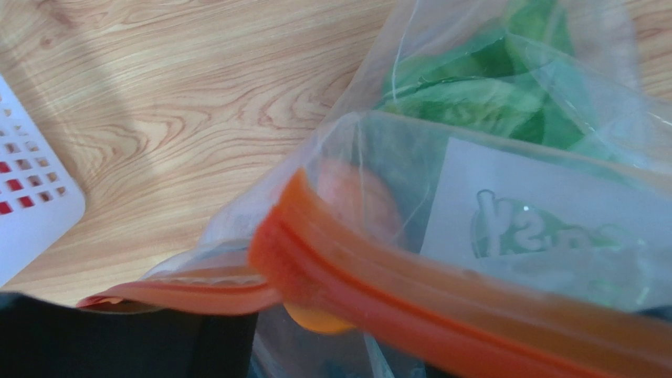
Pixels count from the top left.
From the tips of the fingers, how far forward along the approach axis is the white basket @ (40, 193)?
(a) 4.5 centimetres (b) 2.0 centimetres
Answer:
a
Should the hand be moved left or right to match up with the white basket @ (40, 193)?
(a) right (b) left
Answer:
b
